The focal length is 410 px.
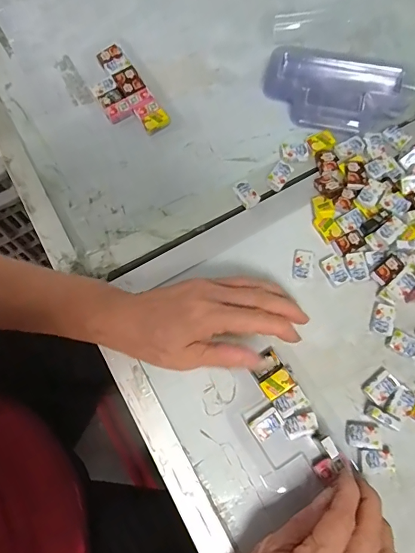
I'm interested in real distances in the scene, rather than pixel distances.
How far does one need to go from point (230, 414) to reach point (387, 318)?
0.511 feet

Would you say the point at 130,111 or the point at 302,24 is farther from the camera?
the point at 302,24

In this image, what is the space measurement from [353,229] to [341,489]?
0.716ft

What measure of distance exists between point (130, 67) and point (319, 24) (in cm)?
21.9

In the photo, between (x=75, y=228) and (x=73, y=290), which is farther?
(x=75, y=228)

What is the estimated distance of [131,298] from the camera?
0.996ft

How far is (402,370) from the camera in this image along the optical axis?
34.5cm

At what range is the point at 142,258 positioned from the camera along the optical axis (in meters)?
0.380

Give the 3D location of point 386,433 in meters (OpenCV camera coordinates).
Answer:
(0.145, 0.127, 0.329)

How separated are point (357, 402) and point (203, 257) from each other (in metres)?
0.182

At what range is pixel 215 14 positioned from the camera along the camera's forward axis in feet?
1.563

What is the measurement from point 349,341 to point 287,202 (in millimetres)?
140

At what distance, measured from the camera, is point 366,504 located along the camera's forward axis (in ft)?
0.920

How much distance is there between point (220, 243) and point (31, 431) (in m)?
0.232

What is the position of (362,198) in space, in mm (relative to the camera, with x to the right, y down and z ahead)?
(143, -71, 382)

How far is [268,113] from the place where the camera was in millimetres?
432

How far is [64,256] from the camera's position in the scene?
1.247ft

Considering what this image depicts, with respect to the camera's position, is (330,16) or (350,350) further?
(330,16)

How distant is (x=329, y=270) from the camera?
0.366m

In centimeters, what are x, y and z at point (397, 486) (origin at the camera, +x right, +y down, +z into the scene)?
(14.7, 16.3, 31.4)

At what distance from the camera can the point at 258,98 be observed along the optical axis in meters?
0.439

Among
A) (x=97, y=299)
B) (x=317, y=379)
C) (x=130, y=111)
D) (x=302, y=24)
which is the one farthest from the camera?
(x=302, y=24)

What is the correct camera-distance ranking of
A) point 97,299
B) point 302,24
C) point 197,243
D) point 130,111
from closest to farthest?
point 97,299 → point 197,243 → point 130,111 → point 302,24
